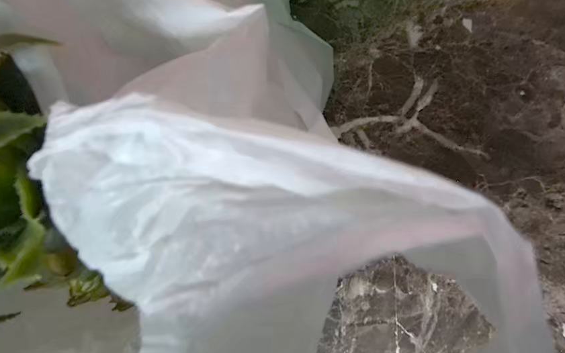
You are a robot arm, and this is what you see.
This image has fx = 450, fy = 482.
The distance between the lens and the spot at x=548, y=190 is 8.2in.
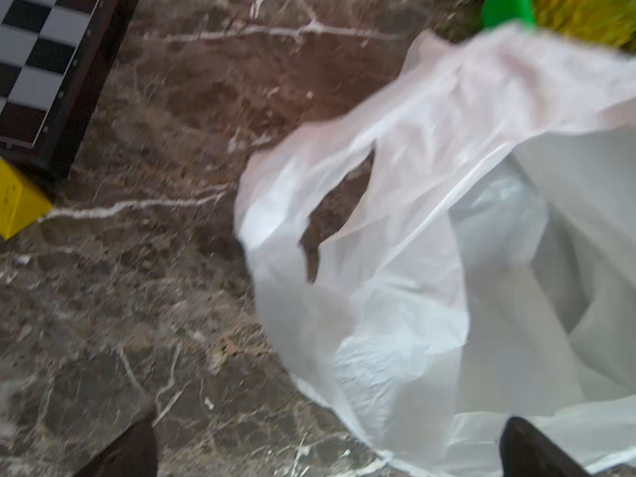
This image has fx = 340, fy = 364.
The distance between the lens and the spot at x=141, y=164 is 12.7in.
